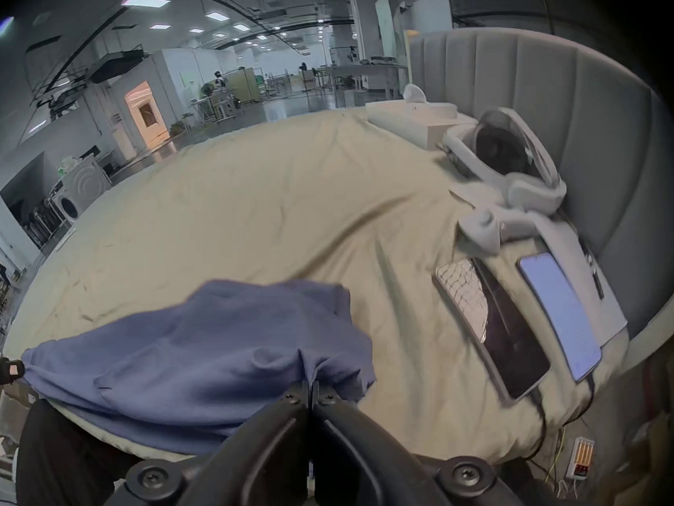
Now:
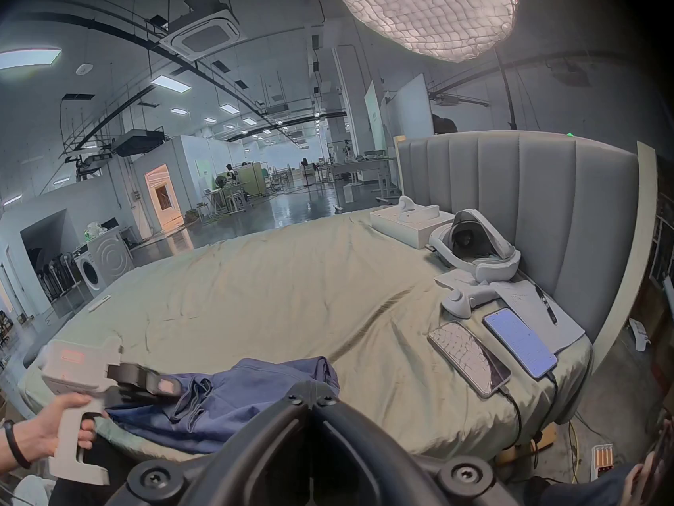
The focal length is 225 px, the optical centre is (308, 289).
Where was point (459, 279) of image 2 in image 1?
[484, 196]
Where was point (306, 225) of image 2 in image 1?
[286, 121]
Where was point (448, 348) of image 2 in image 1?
[463, 302]
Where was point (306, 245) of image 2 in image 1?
[279, 139]
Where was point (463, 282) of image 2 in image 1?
[489, 201]
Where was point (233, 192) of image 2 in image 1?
[222, 99]
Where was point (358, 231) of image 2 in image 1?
[349, 125]
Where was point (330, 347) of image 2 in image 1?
[278, 275]
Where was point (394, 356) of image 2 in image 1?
[373, 303]
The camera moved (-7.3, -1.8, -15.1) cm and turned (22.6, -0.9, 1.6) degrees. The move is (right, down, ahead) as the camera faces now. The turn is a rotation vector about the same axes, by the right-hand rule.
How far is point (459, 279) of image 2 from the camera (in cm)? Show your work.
Match in image 1: (484, 196)
Lens distortion: too large to triangulate
Depth ≈ 45.7 cm
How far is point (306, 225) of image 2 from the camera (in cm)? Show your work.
Match in image 1: (286, 121)
Lens distortion: too large to triangulate
Depth ≈ 109.1 cm
